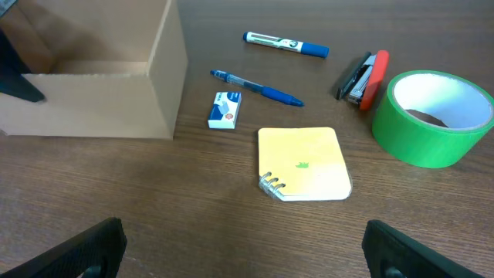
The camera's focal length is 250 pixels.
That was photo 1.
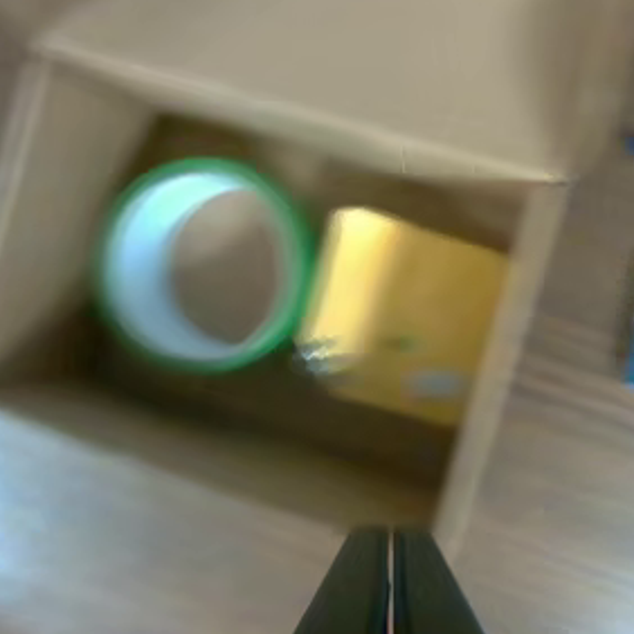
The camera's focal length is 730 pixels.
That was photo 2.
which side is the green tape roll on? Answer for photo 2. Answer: left
